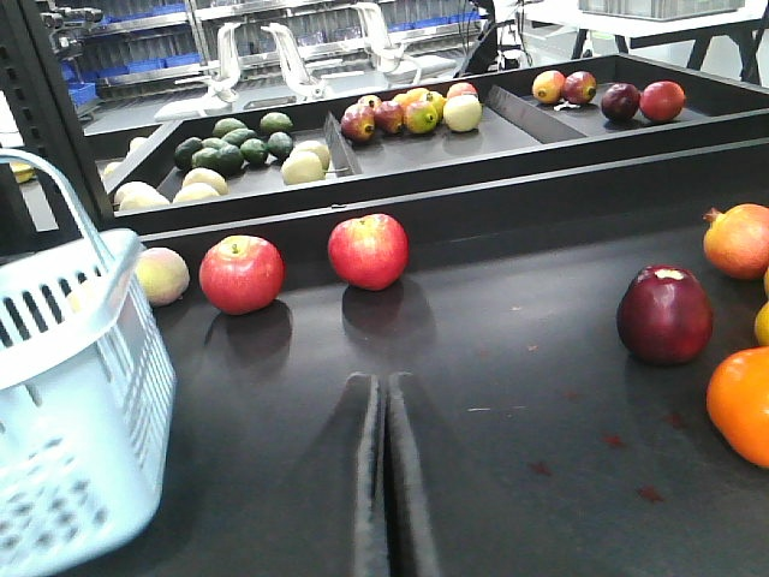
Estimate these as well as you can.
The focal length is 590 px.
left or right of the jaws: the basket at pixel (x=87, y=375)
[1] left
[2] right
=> [1]
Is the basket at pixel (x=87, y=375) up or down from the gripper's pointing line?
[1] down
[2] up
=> [1]
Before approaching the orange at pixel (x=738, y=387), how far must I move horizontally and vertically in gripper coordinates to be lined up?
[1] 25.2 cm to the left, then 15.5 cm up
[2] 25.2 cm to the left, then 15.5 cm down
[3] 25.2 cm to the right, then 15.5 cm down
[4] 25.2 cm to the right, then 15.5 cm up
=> [3]
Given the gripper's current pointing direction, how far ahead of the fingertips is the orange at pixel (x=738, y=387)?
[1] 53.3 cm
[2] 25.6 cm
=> [2]
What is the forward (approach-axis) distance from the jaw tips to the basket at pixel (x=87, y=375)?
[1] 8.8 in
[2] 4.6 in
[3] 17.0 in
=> [1]
